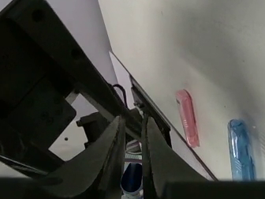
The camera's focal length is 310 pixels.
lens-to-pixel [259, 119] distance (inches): 10
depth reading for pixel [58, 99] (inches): 9
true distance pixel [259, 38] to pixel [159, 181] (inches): 7
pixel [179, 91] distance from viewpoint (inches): 16
